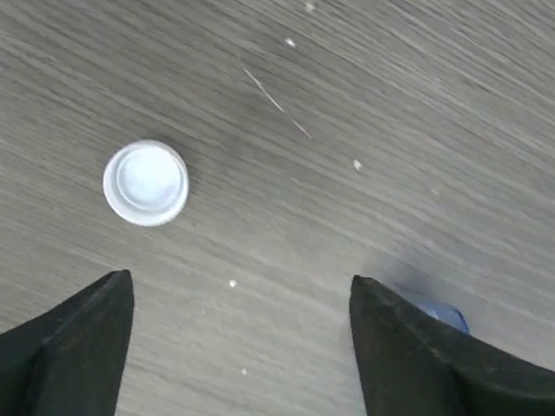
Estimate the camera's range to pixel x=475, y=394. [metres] 0.071
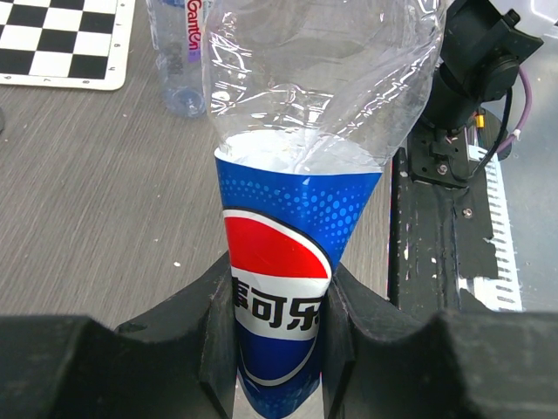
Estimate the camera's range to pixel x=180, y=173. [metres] 0.369
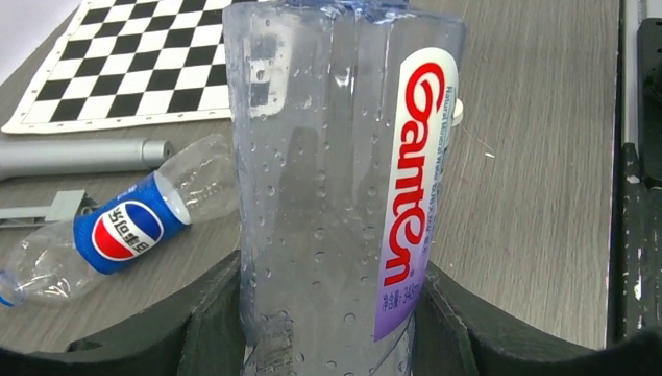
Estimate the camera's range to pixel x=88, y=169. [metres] 0.442
